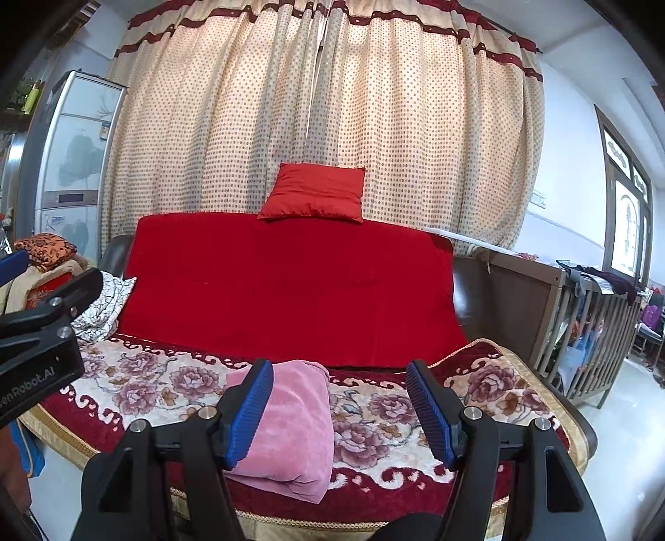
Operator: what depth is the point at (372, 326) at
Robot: 82.1 cm
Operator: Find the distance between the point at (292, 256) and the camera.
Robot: 89.4 cm
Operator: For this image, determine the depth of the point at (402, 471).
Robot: 38.0 cm
